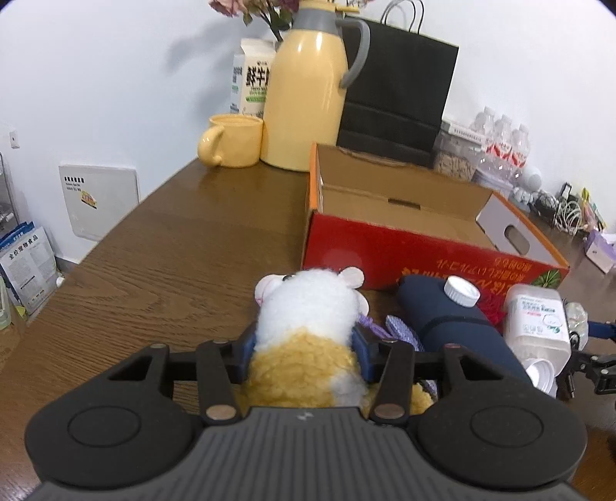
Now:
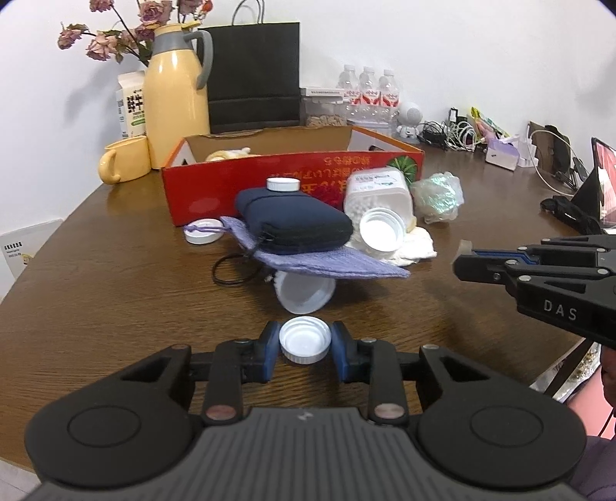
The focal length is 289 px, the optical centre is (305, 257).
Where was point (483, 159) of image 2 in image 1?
[581, 249]
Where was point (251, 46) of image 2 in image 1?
[401, 55]
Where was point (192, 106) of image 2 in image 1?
[327, 105]
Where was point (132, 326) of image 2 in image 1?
hidden
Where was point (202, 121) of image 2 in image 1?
[333, 126]
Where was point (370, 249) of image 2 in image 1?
hidden
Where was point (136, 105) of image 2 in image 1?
[256, 79]
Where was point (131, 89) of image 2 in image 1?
[255, 59]
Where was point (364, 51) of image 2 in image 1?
[507, 97]
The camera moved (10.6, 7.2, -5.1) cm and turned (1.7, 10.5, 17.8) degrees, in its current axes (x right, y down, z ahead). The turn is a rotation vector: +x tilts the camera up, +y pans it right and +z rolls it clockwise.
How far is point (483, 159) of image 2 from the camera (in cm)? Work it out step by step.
In image 1: (581, 249)
Lens distortion: too large to triangulate
Estimated depth ≈ 71.5 cm
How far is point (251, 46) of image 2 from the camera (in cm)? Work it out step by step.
In image 1: (401, 55)
Lens distortion: too large to triangulate
Estimated depth ≈ 54.4 cm
